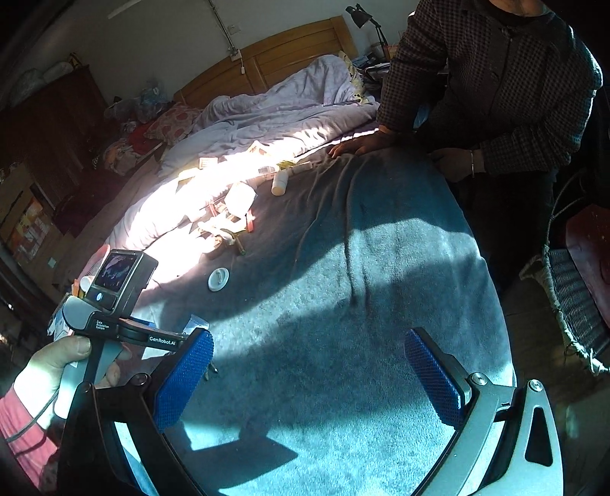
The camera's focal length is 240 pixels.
**Question:** How long would a straight line from the surface at (199, 314) to the surface at (126, 162) be? Roughly is fine.
**Answer:** About 1.7 m, straight-line.

**Question:** Range to the surface at (160, 128)? Roughly is fine.
**Answer:** Approximately 1.4 m.

**Question:** Roughly how much farther back than the surface at (329, 123) is the surface at (255, 84)? Roughly is fine.
**Answer:** 0.9 m.

**Question:** Range to the surface at (275, 75)? Roughly is fine.
**Answer:** Estimated at 1.4 m.

**Question:** camera distance: the surface at (199, 314) less than the surface at (183, 128)? Answer yes or no.
**Answer:** yes

**Question:** How far into the scene is the surface at (126, 162), counting from the camera? Roughly is fine.
**Answer:** Roughly 1.3 m from the viewpoint.

